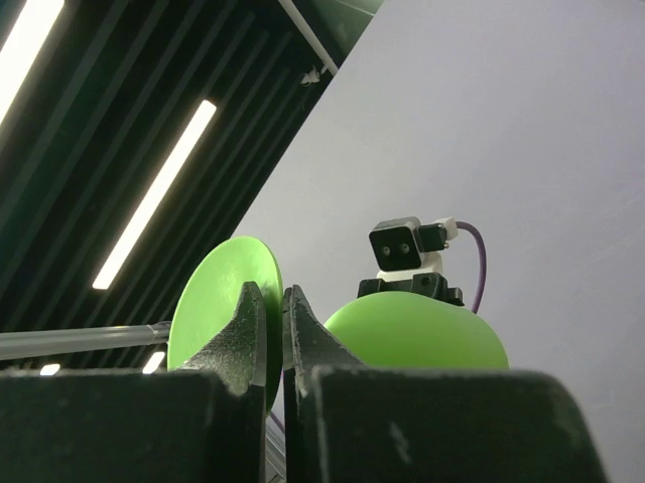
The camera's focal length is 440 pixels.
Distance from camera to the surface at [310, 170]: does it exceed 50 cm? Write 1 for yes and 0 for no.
1

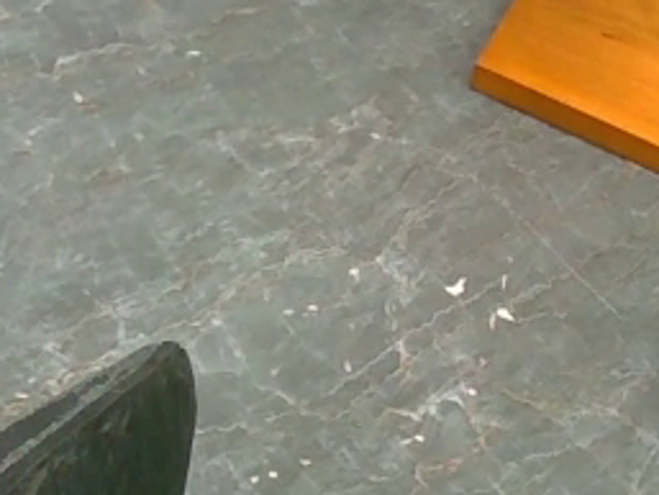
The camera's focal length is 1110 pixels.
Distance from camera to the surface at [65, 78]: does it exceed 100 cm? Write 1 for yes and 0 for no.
0

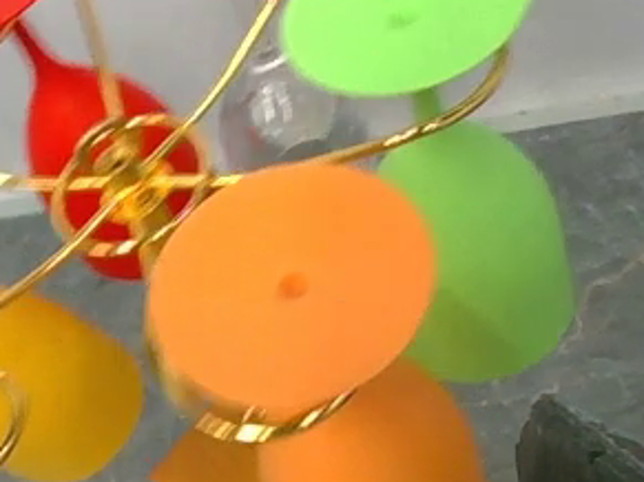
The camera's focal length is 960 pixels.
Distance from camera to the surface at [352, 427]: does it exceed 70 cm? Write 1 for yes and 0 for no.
0

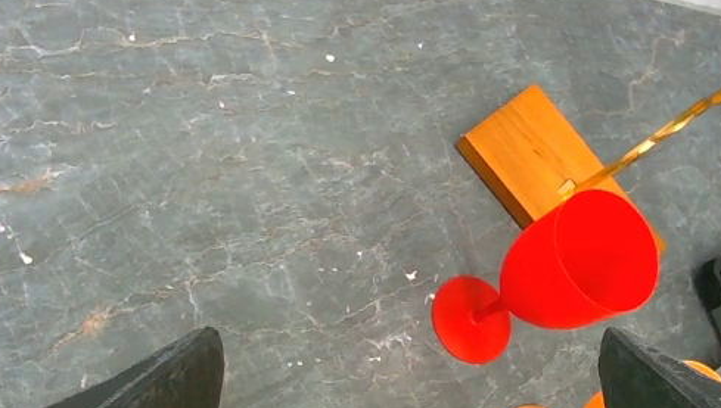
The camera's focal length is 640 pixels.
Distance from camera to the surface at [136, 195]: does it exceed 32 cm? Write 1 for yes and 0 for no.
1

